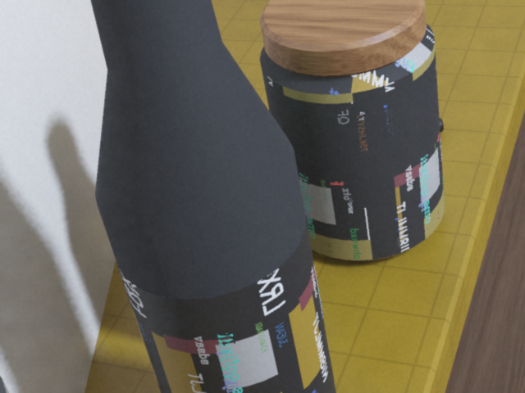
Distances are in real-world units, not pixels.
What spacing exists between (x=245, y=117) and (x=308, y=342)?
84mm

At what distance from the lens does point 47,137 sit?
39.9 centimetres

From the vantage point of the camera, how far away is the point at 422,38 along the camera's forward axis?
39.5cm

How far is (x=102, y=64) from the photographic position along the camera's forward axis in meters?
0.490

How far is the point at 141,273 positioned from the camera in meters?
0.278

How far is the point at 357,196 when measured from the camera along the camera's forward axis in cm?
41.7

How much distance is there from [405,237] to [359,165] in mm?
48

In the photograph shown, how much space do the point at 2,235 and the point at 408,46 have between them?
173 millimetres

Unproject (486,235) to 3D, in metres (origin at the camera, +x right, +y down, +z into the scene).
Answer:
(0.111, 0.019, 0.480)

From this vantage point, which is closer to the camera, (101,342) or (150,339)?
(150,339)

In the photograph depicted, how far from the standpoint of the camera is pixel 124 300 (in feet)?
1.488

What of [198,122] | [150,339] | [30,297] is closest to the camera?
[198,122]

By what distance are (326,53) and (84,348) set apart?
16.3 centimetres

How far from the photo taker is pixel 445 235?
0.453 metres

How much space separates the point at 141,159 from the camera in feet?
0.845

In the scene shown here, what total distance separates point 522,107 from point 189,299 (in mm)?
339

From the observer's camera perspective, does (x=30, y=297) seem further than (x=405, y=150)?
No

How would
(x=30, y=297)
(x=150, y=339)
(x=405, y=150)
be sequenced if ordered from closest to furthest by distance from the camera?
1. (x=150, y=339)
2. (x=30, y=297)
3. (x=405, y=150)

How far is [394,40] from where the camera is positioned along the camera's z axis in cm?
38.0

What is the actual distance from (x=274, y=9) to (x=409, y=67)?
0.063 metres

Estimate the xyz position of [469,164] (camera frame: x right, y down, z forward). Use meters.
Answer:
(0.105, -0.016, 0.492)

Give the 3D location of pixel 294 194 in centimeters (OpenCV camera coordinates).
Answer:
(0.9, -0.1, 28.0)
